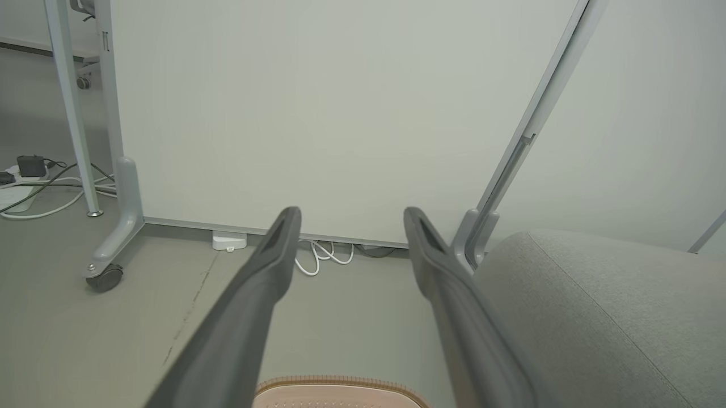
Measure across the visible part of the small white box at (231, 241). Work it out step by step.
Physical size ≈ 9.3 cm
Endpoints: (212, 240), (246, 243)
Size in the image = √((246 − 212)² + (243 − 240)²) = 34 px
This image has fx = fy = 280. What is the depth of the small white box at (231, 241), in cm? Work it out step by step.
Depth = focal length × physical size / size in the image = 280 × 9.3 / 34 = 76.6 cm
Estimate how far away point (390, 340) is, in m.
0.65
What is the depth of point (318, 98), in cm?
62.8
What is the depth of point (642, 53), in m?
0.67
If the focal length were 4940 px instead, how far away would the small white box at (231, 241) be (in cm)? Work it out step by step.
Depth = focal length × physical size / size in the image = 4940 × 9.3 / 34 = 1351.2 cm
